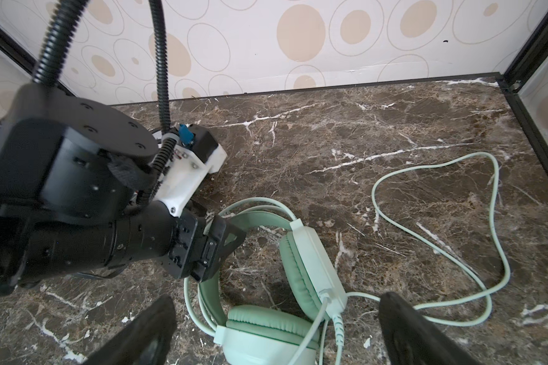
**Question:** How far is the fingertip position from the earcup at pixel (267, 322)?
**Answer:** ~13.6cm

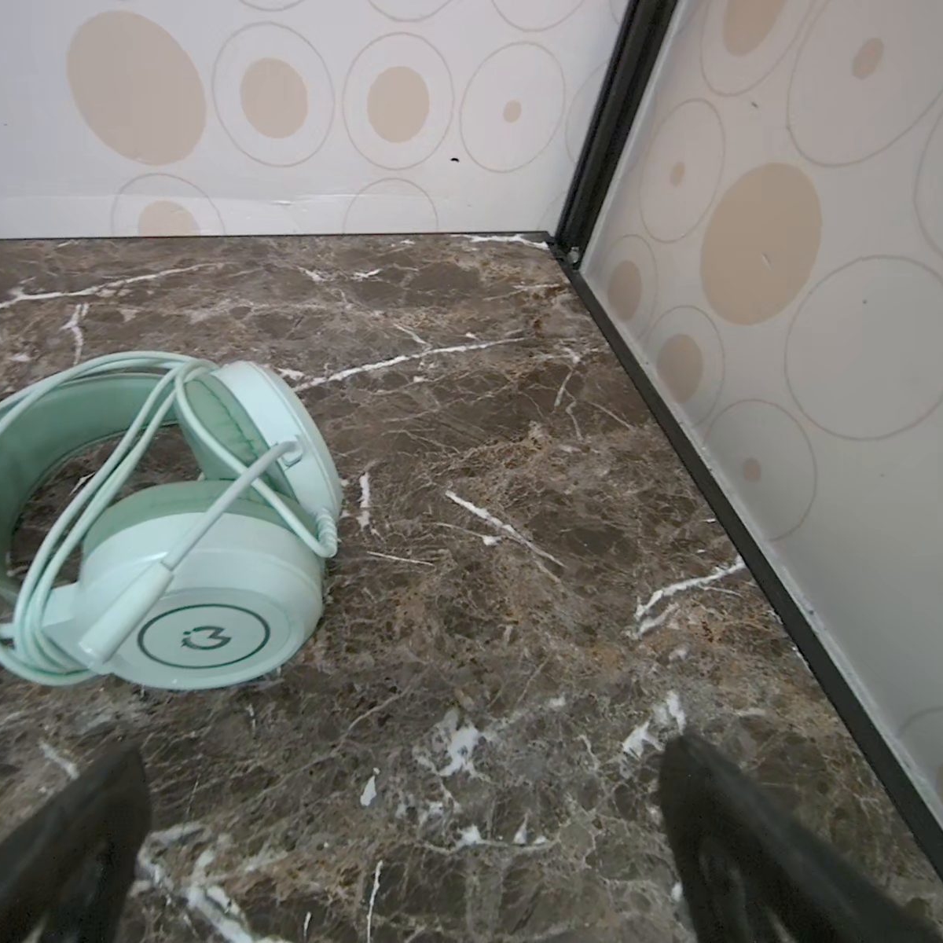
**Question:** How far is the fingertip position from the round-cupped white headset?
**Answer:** ~13.5cm

